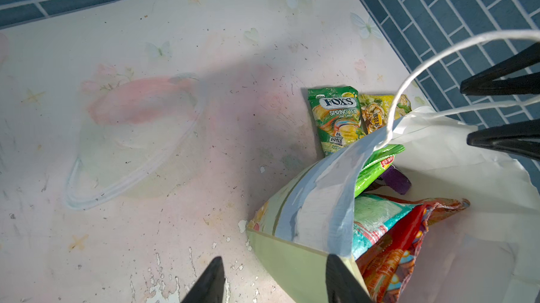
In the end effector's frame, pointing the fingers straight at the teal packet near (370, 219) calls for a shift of 99 mm right and 72 mm down.
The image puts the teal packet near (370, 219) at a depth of 210 mm.
